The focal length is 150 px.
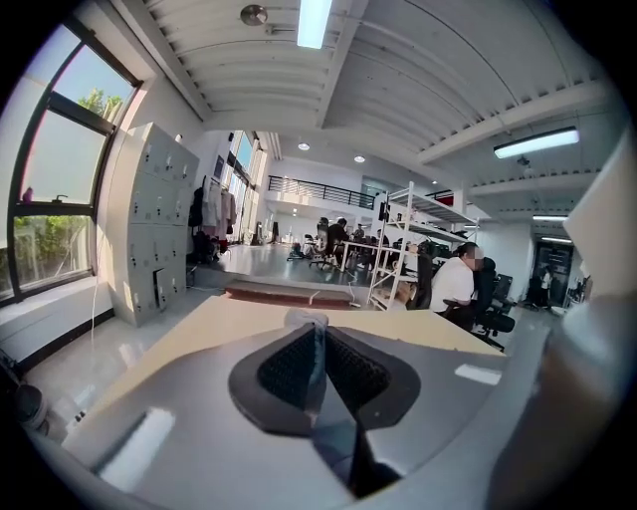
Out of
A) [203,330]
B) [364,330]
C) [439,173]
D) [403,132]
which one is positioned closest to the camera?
[203,330]

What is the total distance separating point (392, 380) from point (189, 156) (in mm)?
2314

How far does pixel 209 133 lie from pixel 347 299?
372.1 centimetres

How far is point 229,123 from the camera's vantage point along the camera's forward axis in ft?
5.836

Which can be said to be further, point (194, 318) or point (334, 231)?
point (334, 231)

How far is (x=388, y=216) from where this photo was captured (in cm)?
239.1

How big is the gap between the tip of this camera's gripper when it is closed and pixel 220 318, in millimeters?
421

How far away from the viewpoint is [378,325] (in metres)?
0.482

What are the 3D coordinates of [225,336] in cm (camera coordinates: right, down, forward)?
(-22.7, 20.9, 31.5)

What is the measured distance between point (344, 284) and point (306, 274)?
770 mm

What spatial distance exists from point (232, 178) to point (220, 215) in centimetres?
231.8

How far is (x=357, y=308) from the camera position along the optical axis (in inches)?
92.25

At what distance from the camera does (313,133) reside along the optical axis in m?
1.999

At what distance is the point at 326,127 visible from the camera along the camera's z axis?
193.2 cm

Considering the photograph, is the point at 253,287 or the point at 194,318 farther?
the point at 253,287

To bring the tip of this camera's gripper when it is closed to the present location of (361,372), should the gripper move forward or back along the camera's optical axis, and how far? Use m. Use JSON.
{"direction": "back", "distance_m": 0.038}

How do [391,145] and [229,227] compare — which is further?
[229,227]

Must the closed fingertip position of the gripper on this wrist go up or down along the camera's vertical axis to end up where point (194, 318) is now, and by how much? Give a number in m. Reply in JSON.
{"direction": "down", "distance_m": 0.134}

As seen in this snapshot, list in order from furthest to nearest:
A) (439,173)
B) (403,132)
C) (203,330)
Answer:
(439,173) → (403,132) → (203,330)

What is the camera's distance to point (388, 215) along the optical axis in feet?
7.824

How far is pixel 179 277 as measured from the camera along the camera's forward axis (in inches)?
60.07

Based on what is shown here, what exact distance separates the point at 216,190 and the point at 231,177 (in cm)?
202.8

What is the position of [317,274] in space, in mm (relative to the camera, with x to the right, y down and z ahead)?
(14, 440, 3042)

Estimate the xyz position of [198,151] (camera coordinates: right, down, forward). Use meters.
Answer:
(-1.952, -1.679, 1.830)

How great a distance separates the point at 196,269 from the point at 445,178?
4.983m

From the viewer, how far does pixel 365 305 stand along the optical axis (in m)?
2.470

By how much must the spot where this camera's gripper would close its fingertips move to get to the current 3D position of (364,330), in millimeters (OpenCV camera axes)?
(150, 198, 335)
